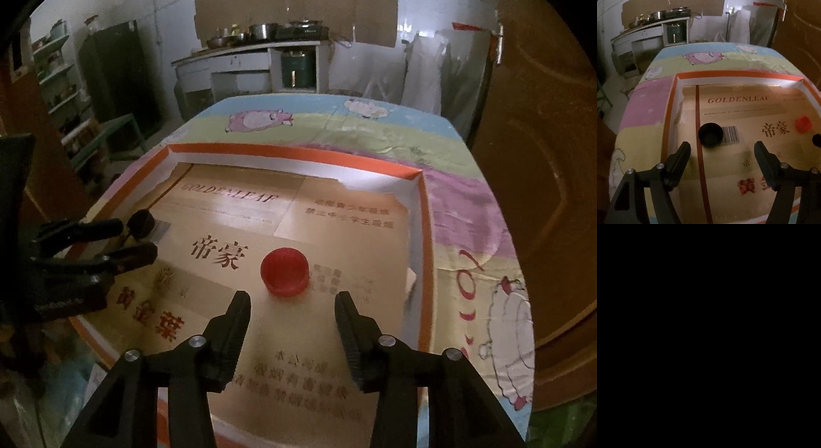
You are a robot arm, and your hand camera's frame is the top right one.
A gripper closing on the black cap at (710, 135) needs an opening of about 2.9 cm.
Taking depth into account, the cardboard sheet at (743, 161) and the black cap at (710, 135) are 5.1 cm apart.
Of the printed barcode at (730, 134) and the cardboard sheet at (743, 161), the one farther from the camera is the printed barcode.
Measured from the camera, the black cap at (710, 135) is 13.3 cm away.
